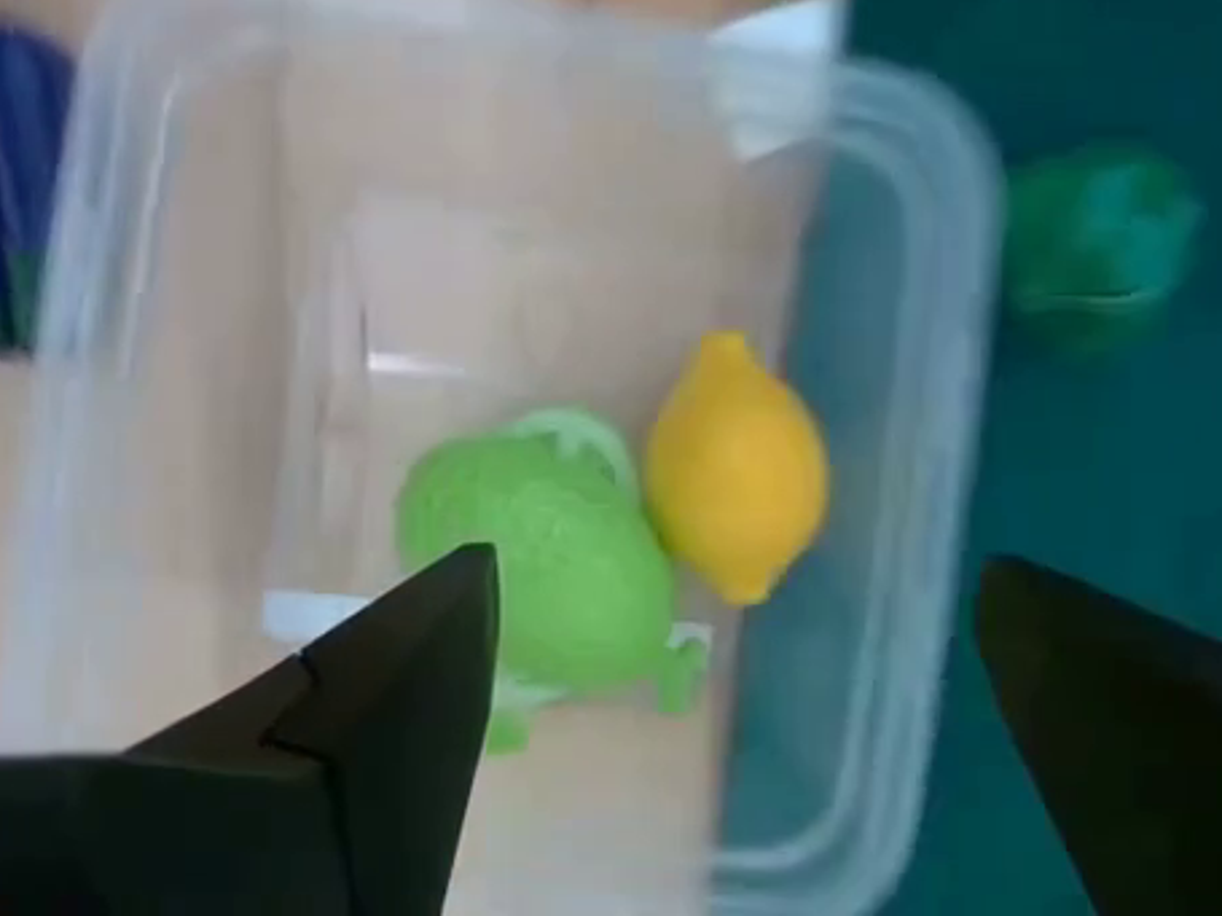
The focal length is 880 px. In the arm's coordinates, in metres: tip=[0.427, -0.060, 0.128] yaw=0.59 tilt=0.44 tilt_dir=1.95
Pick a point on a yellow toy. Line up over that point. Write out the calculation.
Yellow toy: at (737, 468)
Where the gripper would land: (659, 547)
Offset right in the picture: about 0.018 m
Offset up in the picture: about 0.017 m
Picture right, in the arm's axes = (cos(yaw), sin(yaw)) = (cos(0.59), sin(0.59)) = (0.831, 0.556)
Picture up, in the arm's axes = (-sin(yaw), cos(yaw)) = (-0.556, 0.831)
Move = offset right * picture right + offset up * picture up = 0.018 * (0.831, 0.556) + 0.017 * (-0.556, 0.831) = (0.006, 0.024) m
Goal = tip + move = (0.427, -0.060) + (0.006, 0.024) = (0.433, -0.036) m
Length of the move = sqrt(0.006^2 + 0.024^2) = 0.025 m
Lined up before the move (within 0.02 m)? 0.025 >= 0.02, so no
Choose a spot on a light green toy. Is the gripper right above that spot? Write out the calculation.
Light green toy: at (538, 581)
Where the gripper would land: (659, 547)
Offset right in the picture: about -0.026 m
Offset up in the picture: about -0.007 m
Picture right, in the arm's axes = (cos(yaw), sin(yaw)) = (cos(0.59), sin(0.59)) = (0.831, 0.556)
Picture up, in the arm's axes = (-sin(yaw), cos(yaw)) = (-0.556, 0.831)
Move = offset right * picture right + offset up * picture up = -0.026 * (0.831, 0.556) + (-0.007) * (-0.556, 0.831) = (-0.018, -0.020) m
Goal = tip + move = (0.427, -0.060) + (-0.018, -0.020) = (0.409, -0.080) m
Length of the move = sqrt((-0.018)^2 + (-0.020)^2) = 0.027 m
Lined up (within 0.02 m)? 0.027 >= 0.02, so no
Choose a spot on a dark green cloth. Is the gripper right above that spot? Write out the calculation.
Dark green cloth: at (1196, 487)
Where the gripper would land: (659, 547)
Offset right in the picture: about 0.156 m
Offset up in the picture: about 0.014 m
Picture right, in the arm's axes = (cos(yaw), sin(yaw)) = (cos(0.59), sin(0.59)) = (0.831, 0.556)
Picture up, in the arm's axes = (-sin(yaw), cos(yaw)) = (-0.556, 0.831)
Move = offset right * picture right + offset up * picture up = 0.156 * (0.831, 0.556) + 0.014 * (-0.556, 0.831) = (0.122, 0.098) m
Goal = tip + move = (0.427, -0.060) + (0.122, 0.098) = (0.549, 0.038) m
Length of the move = sqrt(0.122^2 + 0.098^2) = 0.156 m
Lined up (within 0.02 m)? 0.156 >= 0.02, so no
